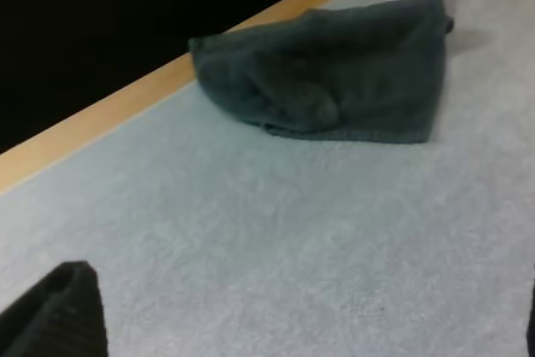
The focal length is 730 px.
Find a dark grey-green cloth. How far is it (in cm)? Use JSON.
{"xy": [357, 72], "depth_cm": 68.9}
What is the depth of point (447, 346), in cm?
46.7
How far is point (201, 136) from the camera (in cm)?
66.7
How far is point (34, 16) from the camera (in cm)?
100.5
